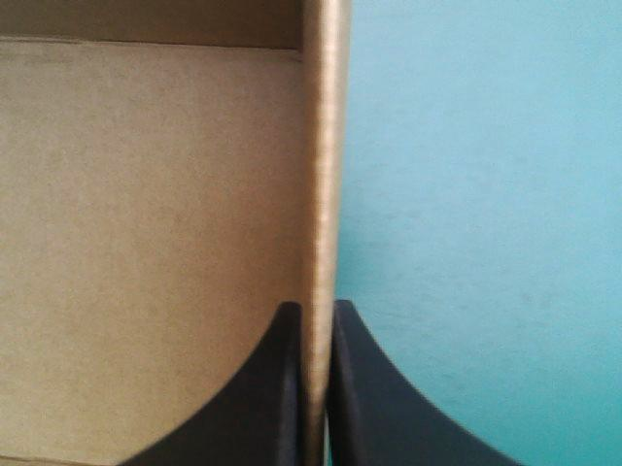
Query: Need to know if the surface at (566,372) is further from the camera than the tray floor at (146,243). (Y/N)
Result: Y
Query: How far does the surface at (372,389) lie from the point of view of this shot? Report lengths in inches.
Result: roughly 3.2 in
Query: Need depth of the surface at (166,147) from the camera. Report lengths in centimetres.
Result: roughly 18.3 cm
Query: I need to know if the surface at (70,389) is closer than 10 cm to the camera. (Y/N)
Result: N
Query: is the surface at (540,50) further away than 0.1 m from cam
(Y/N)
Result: Y
